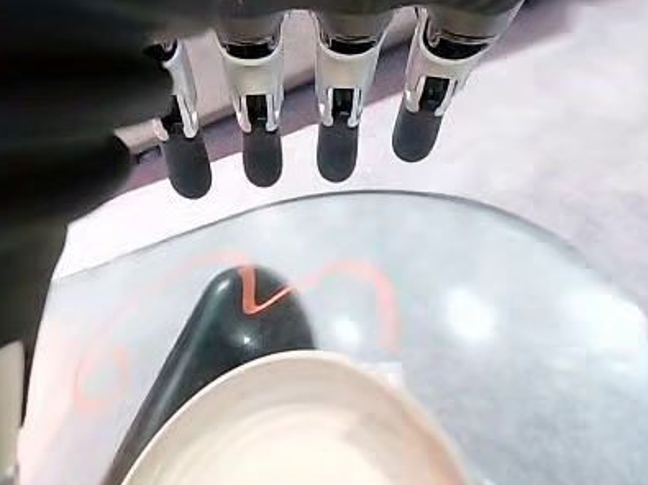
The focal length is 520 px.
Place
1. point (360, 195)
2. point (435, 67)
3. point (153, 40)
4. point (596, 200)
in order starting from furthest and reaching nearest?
point (596, 200) → point (360, 195) → point (435, 67) → point (153, 40)

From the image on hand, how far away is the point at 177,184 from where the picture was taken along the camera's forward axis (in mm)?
197

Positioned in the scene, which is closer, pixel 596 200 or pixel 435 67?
pixel 435 67

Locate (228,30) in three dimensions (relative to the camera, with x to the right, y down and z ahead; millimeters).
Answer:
(-22, -49, 125)

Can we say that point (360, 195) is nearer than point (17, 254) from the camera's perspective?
No

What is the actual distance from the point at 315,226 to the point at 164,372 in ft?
0.52

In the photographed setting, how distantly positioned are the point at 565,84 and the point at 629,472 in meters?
0.91

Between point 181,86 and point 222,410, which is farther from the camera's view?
point 222,410

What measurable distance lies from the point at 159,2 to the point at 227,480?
0.23m

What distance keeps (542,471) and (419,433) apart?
4.6cm

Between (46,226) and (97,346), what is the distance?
43.4 centimetres

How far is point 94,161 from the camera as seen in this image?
8.0 cm

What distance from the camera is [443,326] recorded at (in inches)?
10.86

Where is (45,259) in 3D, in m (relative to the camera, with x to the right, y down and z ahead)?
(-0.047, 0.003, 0.086)

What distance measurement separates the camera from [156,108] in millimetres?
62

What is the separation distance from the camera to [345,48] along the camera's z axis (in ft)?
0.45

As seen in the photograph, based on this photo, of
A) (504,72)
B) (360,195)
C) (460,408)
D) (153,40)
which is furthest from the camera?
(504,72)

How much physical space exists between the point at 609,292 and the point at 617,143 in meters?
0.66

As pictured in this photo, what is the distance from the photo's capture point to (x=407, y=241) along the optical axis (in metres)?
0.35

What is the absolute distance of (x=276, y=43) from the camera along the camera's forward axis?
144mm

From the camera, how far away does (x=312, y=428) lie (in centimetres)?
23.6

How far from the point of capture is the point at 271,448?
0.24 metres

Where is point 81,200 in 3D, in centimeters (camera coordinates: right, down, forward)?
(-3.8, -0.6, 8.0)
